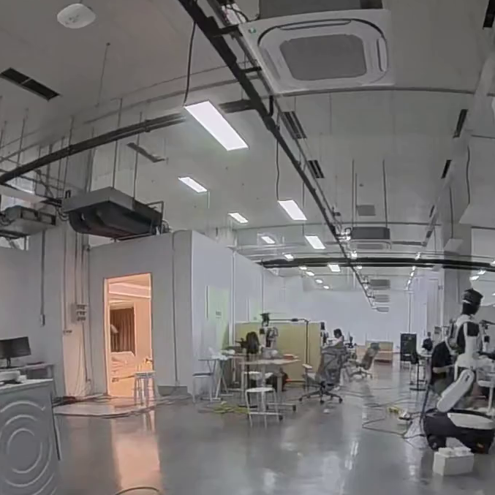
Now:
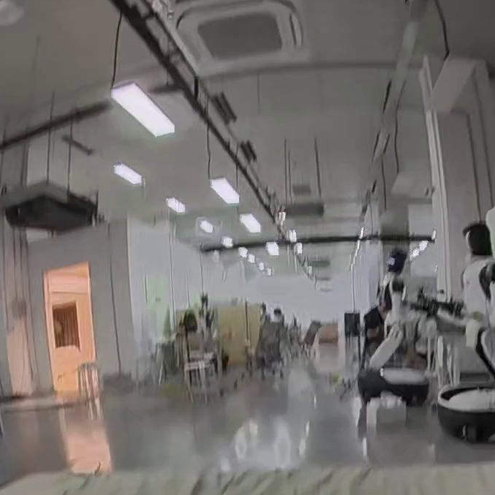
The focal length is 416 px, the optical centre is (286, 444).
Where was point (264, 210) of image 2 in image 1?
[328, 228]
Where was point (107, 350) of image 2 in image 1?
[164, 361]
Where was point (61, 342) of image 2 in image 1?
[116, 346]
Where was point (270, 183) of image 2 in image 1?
[335, 202]
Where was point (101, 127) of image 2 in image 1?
[169, 138]
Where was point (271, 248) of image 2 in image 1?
[333, 266]
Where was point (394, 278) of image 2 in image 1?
[469, 320]
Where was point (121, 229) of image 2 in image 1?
[185, 241]
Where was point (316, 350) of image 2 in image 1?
[373, 372]
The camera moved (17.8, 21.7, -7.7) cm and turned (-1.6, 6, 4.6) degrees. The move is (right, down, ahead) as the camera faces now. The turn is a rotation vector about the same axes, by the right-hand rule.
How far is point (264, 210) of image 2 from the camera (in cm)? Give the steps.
Match in image 1: (328, 228)
Lens distortion: too large to triangulate
Depth by eye ≈ 700.9 cm
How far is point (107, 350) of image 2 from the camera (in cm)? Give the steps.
Match in image 1: (164, 361)
Lens distortion: too large to triangulate
Depth by eye ≈ 664.8 cm
